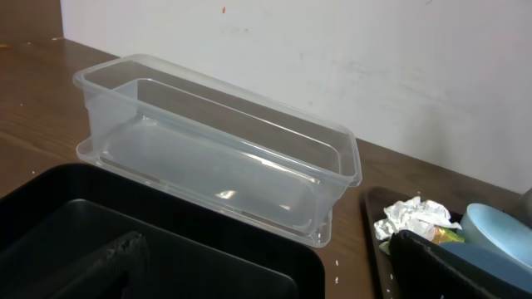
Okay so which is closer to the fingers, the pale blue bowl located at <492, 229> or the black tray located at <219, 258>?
The black tray is the closer one.

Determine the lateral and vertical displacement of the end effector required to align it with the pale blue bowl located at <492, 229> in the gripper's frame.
Shift 32.6 cm to the right and 20.1 cm down.

